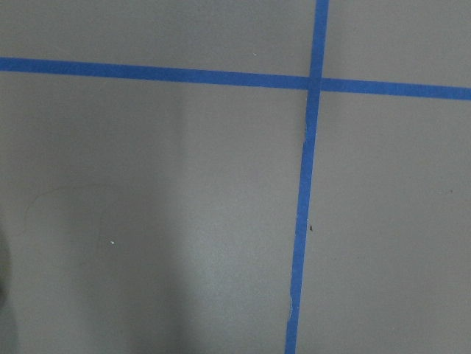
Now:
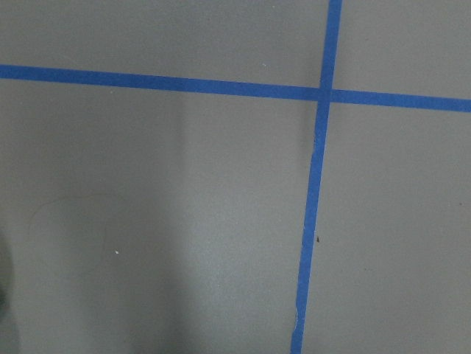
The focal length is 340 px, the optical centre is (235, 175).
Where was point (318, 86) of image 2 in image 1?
[308, 75]
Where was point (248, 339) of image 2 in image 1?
[243, 328]
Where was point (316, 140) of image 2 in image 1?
[308, 129]
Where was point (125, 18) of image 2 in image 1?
[117, 10]
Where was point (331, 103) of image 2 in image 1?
[321, 92]
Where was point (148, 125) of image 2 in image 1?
[141, 116]
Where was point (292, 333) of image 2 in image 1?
[287, 322]
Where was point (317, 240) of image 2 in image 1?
[310, 229]
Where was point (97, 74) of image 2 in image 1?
[90, 65]
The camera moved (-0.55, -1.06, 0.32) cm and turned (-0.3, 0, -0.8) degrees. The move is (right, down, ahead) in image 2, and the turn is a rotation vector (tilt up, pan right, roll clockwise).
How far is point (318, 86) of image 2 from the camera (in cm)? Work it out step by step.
Same point in image 1: (308, 75)
Lens distortion: small
With the camera's turn undone = (308, 75) rotated by (0.3, 0, 0.8) degrees = (310, 74)
Disparity in y = 74 - 86 = -12 px
Pixels from centre = 74 - 175 = -101 px
Depth = (focal length * move down - pixels from centre * move ahead) / disparity = (340 * (-1.06) - (-101) * 0.32) / (-12) = (-360.4 - (-32.32)) / (-12) = -328.08 / (-12) = 27.3 cm
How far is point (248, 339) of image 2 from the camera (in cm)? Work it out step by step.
Same point in image 1: (243, 328)
Lens distortion: small
With the camera's turn undone = (243, 328) rotated by (0.3, 0, 0.8) degrees = (241, 326)
Disparity in y = 326 - 339 = -13 px
Pixels from centre = 326 - 175 = 151 px
Depth = (focal length * move down - pixels from centre * move ahead) / disparity = (340 * (-1.06) - 151 * 0.32) / (-13) = (-360.4 - 48.32) / (-13) = -408.72 / (-13) = 31.4 cm
